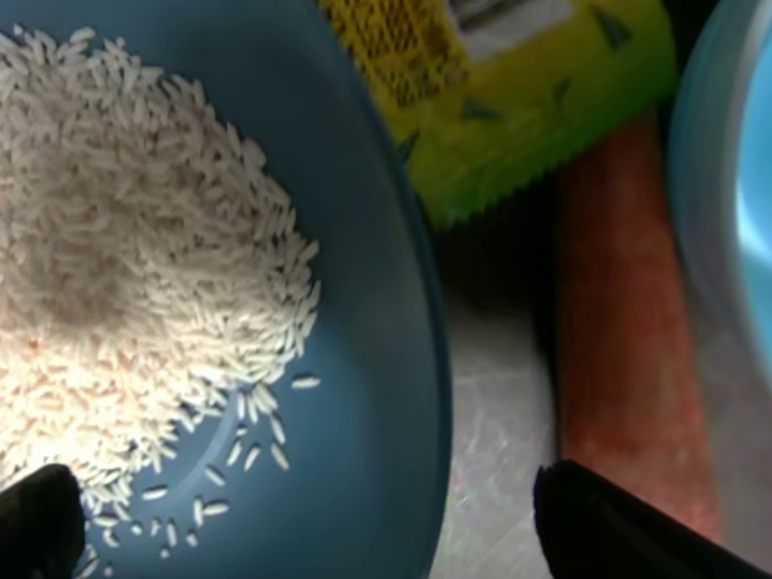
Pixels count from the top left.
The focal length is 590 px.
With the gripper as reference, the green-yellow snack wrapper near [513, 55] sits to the right.
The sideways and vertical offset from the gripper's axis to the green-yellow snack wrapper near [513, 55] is 3.2 centimeters right and 6.5 centimeters up.
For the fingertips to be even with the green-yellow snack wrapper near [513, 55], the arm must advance 2.1 centimeters.
